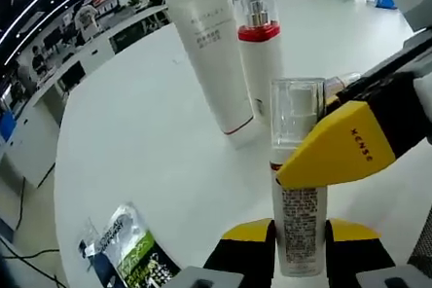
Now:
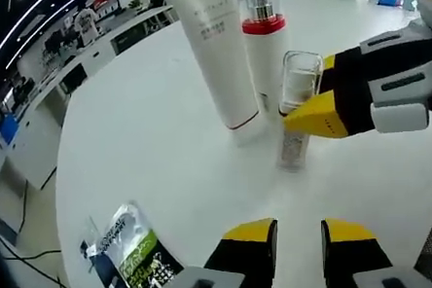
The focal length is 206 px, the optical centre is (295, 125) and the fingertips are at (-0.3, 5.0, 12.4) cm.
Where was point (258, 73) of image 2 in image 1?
[253, 79]
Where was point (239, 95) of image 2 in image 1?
[234, 102]
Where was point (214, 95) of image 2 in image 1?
[210, 101]
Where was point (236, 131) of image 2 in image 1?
[231, 136]
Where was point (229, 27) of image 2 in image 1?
[224, 35]
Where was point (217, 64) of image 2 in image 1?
[212, 72]
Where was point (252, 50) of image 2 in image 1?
[247, 56]
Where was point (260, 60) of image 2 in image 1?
[255, 67]
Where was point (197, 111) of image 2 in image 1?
[192, 113]
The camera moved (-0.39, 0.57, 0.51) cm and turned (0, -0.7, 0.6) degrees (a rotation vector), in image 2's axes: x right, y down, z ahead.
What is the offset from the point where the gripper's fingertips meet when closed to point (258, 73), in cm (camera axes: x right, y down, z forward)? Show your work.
In image 1: (253, 79)
Lens distortion: small
With the camera's turn undone = (253, 79) rotated by (0, 0.7, -0.6) degrees = (255, 80)
Parallax in y = 80 - 73 = 7 px, too small to triangulate
Estimated depth ≈ 22.0 cm
Right of the camera ≈ -4.1 cm
Down from the camera ≈ -5.8 cm
Offset = (right, down, depth) - fingertips = (-4.1, -5.8, 22.0) - (-0.3, 5.0, 12.4) = (-3.8, -10.8, 9.6) cm
Is that point where the fingertips would close? no
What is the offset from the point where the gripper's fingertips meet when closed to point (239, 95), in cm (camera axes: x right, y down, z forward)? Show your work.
In image 1: (234, 102)
Lens distortion: small
With the camera's turn undone = (234, 102) rotated by (0, 0.7, -0.6) degrees = (236, 103)
Parallax in y = 103 - 95 = 8 px, too small to triangulate
Estimated depth ≈ 20.1 cm
Right of the camera ≈ -5.6 cm
Down from the camera ≈ -3.0 cm
Offset = (right, down, depth) - fingertips = (-5.6, -3.0, 20.1) - (-0.3, 5.0, 12.4) = (-5.3, -8.0, 7.7) cm
Is that point where the fingertips would close? no
